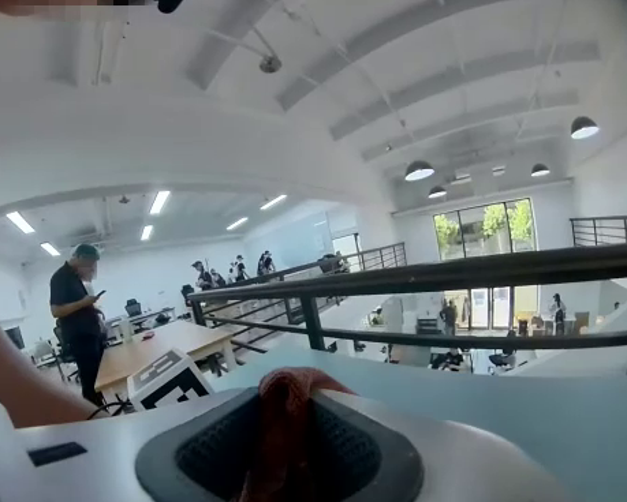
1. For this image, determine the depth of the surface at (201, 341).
1.03 m
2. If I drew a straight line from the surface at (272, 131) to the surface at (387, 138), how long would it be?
2.88 m
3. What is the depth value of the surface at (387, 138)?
4.68 m
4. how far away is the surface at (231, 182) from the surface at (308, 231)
3.46 m
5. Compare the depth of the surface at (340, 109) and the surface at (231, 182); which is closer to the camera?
the surface at (231, 182)
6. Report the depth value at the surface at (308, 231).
5.78 m
